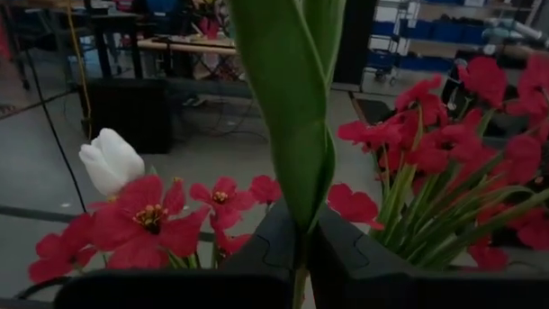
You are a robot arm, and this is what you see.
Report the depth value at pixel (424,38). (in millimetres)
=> 3167 millimetres
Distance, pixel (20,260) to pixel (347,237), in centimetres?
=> 197.8 centimetres
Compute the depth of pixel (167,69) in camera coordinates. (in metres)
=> 2.726 metres
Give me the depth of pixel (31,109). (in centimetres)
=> 319.1 centimetres
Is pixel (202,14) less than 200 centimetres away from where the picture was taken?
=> no
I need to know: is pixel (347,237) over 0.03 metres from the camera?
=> yes
